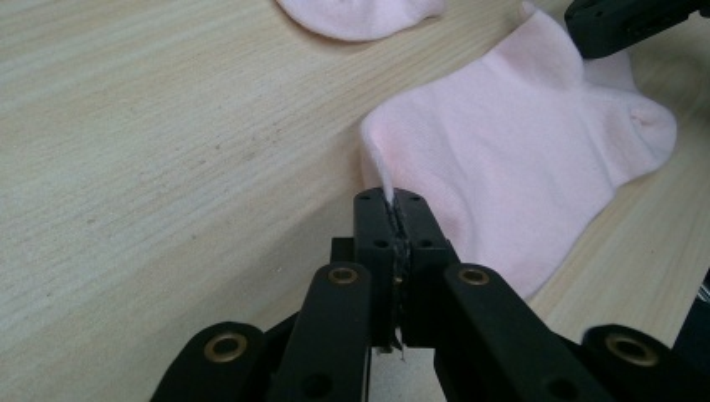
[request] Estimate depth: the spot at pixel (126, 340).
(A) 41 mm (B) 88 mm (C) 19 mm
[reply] B
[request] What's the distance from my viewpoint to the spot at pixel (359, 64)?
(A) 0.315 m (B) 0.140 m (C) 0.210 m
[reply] B
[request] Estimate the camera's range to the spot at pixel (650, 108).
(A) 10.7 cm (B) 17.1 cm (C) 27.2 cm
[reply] B
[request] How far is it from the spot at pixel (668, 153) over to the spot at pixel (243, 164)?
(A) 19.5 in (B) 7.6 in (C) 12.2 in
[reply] B
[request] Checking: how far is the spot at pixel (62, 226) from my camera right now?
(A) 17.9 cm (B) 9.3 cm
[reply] B
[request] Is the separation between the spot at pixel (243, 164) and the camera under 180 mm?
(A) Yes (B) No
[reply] A
